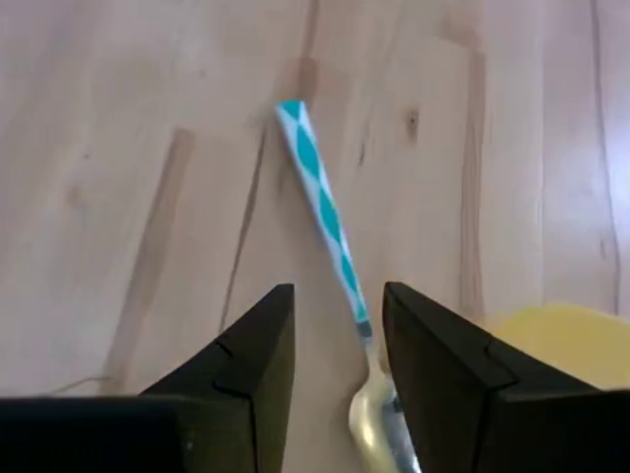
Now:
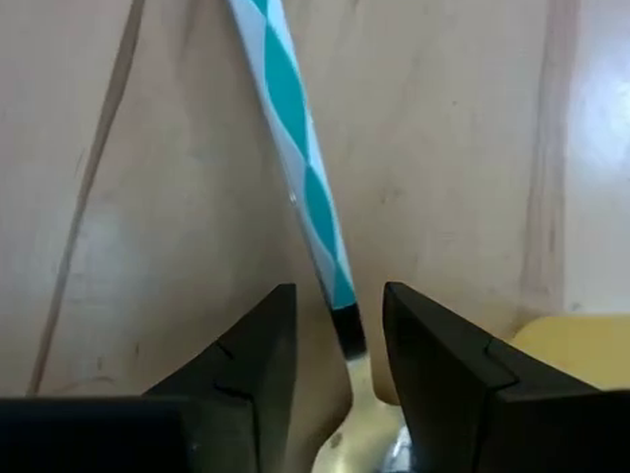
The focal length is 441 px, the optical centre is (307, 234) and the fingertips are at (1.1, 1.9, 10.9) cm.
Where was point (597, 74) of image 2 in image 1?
[493, 173]
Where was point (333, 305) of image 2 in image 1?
[356, 320]
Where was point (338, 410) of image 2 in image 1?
[359, 379]
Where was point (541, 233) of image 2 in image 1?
[468, 279]
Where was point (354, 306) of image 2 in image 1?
[367, 317]
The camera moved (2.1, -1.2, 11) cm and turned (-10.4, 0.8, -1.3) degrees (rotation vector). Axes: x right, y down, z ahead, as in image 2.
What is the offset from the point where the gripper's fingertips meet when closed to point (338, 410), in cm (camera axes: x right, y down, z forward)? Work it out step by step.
Same point in image 1: (359, 379)
Lens distortion: small
Corrected for the turn = (359, 379) rotated by (10.4, -0.8, 1.3) degrees = (348, 295)
Disparity in y = 295 − 410 = -115 px
Pixels from centre = 295 − 234 = 61 px
Depth = (focal length × move down − pixels from centre × move ahead) / disparity = (441 × (-1.2) − 61 × 11) / (-115) = (-529.2 − 671) / (-115) = -1200.2 / (-115) = 10.4 cm
Right of the camera = (x − centre x) × depth / focal length = (338 − 307) × 10.4 / 441 = 0.7 cm
Down from the camera = (y − centre y) × depth / focal length = (410 − 234) × 10.4 / 441 = 4.2 cm
Offset = (right, down, depth) − fingertips = (0.7, 4.2, 10.4) − (1.1, 1.9, 10.9) = (-0.4, 2.3, -0.5) cm
Is that point where the fingertips would close? no
